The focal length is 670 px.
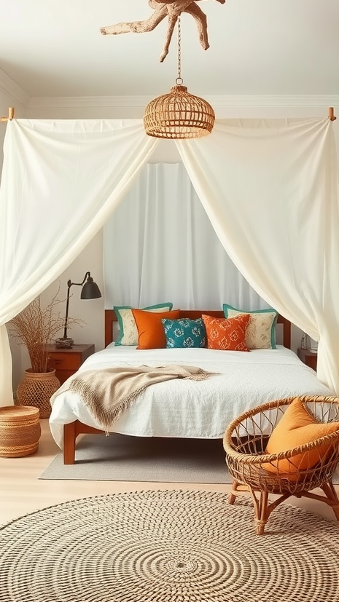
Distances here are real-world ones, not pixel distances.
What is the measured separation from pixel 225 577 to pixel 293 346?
3.54 meters

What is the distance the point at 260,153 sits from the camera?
414 centimetres

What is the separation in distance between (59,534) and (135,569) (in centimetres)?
50

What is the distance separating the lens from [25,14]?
408 centimetres

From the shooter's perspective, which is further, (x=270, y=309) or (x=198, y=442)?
(x=270, y=309)

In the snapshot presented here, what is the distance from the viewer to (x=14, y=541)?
3017mm

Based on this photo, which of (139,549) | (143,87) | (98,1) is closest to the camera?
(139,549)

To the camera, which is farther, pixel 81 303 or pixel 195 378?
pixel 81 303

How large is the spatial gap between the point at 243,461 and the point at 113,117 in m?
3.93

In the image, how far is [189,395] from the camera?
157 inches

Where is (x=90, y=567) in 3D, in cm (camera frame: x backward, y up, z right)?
(-279, -112, -33)

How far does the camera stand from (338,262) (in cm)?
413

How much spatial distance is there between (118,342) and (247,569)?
317 centimetres

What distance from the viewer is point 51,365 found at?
5.55 metres

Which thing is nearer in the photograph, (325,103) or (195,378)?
(195,378)

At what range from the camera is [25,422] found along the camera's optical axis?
4.33m

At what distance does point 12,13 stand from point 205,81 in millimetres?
1893

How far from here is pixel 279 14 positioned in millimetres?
4022

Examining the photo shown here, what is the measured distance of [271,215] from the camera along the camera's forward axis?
412cm

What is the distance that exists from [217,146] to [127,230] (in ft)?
6.88

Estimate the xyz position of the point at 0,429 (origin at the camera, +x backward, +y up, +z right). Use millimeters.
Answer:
(-4281, -826, -1088)

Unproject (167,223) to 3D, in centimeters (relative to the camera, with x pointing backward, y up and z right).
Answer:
(-607, 71, -2)

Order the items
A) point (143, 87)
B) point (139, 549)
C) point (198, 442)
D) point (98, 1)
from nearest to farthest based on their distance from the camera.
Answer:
point (139, 549), point (98, 1), point (198, 442), point (143, 87)
